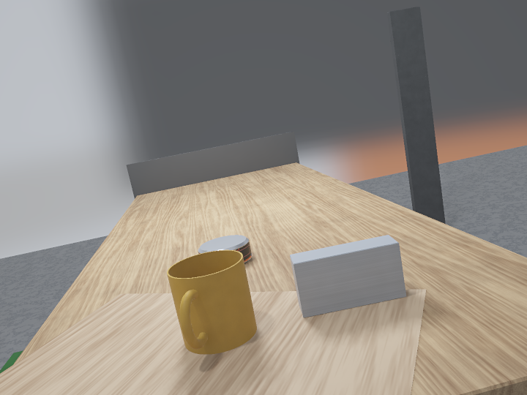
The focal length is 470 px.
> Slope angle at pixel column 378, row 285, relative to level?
90 deg
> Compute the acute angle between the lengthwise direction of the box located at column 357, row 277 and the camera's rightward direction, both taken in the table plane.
4 deg
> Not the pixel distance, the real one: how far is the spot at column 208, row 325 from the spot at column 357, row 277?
17.1 cm
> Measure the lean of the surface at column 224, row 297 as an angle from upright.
0 deg
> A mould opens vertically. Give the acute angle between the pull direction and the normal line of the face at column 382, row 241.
1 deg
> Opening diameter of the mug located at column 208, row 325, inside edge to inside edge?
8.0 cm
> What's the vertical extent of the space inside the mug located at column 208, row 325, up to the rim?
7.8 cm
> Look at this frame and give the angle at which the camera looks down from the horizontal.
11 deg
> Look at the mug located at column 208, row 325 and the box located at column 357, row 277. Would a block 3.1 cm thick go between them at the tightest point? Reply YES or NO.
YES
